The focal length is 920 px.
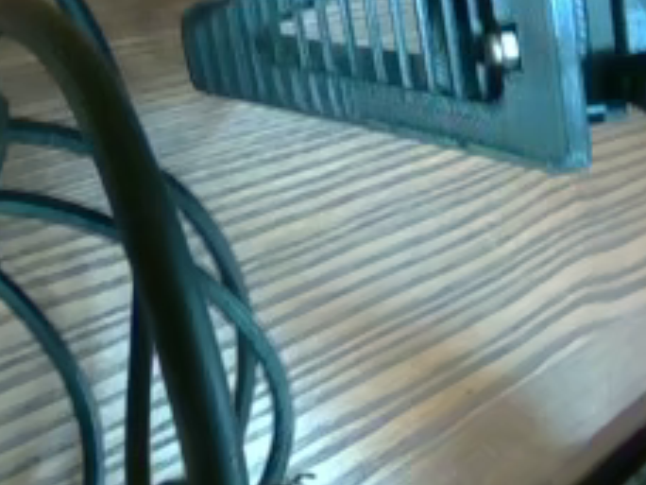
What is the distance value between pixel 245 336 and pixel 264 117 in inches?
2.71

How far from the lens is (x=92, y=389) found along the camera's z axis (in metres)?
0.26

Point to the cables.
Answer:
[157, 259]

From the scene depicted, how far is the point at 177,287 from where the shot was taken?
0.09 metres

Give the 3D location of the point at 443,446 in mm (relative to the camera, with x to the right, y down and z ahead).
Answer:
(50, 86, 401)

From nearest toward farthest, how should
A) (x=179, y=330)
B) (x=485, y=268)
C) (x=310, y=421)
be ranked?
(x=179, y=330) < (x=310, y=421) < (x=485, y=268)

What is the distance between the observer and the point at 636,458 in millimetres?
522

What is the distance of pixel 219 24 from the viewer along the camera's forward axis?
215mm

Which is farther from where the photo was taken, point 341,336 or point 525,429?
point 525,429

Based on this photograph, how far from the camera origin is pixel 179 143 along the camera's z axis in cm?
26.8

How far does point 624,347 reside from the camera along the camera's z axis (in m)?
0.51

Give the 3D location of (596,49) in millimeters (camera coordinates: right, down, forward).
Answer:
(48, -34, 168)

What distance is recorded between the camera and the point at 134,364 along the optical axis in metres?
0.27

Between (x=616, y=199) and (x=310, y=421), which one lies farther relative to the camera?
(x=616, y=199)

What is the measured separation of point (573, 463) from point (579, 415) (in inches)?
1.04

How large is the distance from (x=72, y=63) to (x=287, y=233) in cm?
20.8

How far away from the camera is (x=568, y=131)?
0.553ft

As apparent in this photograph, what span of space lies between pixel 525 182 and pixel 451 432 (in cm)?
11.2
